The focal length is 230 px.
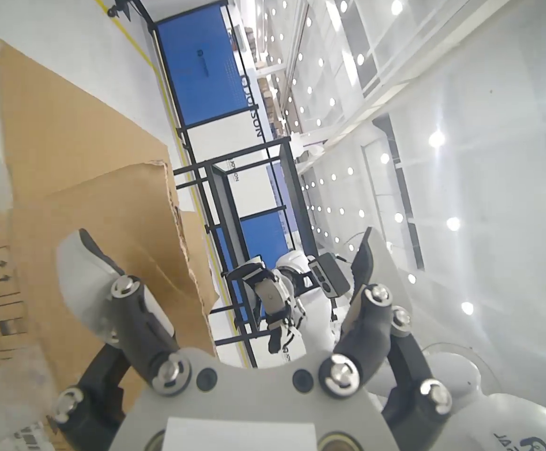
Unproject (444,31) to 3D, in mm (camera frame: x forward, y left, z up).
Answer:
(3625, -2937, 3286)

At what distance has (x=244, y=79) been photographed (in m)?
2.903

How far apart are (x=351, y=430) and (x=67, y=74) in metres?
1.936

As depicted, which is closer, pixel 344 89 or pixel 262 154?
pixel 262 154

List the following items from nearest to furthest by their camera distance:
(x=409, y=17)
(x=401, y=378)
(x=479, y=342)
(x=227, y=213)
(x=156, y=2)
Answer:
(x=401, y=378) → (x=227, y=213) → (x=156, y=2) → (x=409, y=17) → (x=479, y=342)

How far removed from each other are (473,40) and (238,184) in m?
4.957

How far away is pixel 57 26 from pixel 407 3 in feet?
17.315

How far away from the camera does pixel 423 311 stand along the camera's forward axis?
5526 millimetres

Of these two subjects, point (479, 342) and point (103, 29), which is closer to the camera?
point (103, 29)

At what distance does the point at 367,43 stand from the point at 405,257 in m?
4.675

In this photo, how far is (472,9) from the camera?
3345 mm

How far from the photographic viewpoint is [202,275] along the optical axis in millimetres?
482

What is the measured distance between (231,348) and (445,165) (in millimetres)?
5175

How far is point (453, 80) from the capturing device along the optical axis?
4.105m

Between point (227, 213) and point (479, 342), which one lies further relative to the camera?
point (479, 342)

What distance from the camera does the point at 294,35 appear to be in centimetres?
438.2

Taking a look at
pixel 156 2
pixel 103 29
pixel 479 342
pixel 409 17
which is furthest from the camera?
pixel 479 342

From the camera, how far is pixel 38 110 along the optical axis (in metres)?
0.149

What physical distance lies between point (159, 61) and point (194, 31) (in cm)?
61.9

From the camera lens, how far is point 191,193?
282.8 centimetres

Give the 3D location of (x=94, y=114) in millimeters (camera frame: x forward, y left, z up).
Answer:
(215, 189, 118)

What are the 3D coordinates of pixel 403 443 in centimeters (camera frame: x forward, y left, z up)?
(6.1, -3.7, -6.0)

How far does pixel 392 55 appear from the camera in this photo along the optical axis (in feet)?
13.530
